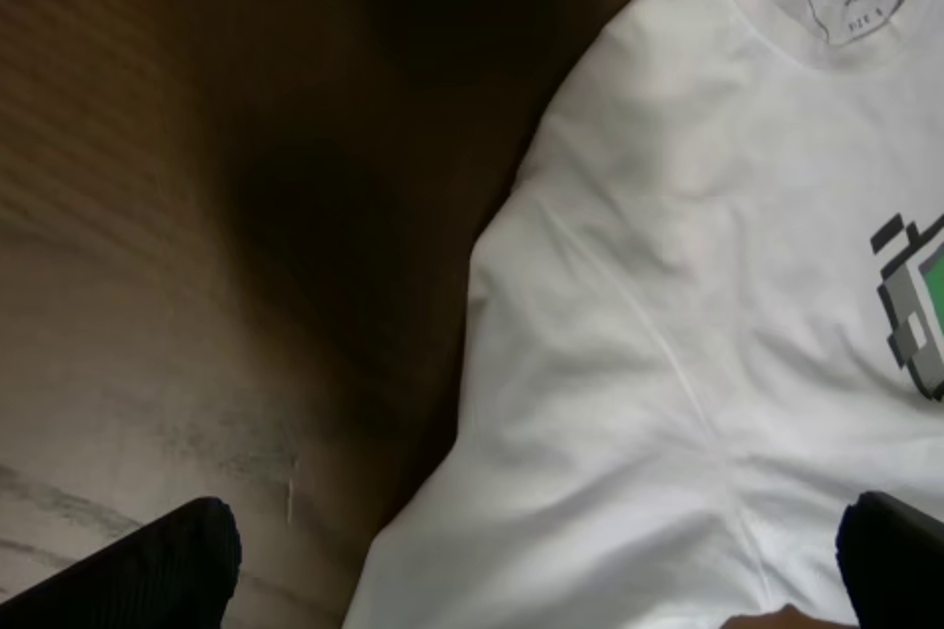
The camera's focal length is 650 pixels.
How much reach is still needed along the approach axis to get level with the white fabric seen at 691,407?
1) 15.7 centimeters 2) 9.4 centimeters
1
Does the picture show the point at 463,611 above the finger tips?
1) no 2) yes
1
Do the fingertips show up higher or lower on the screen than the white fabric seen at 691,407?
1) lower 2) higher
1
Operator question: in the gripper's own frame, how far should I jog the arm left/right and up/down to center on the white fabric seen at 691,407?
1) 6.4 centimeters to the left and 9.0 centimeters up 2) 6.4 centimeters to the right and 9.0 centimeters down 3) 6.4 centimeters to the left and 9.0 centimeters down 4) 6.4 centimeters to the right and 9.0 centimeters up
2
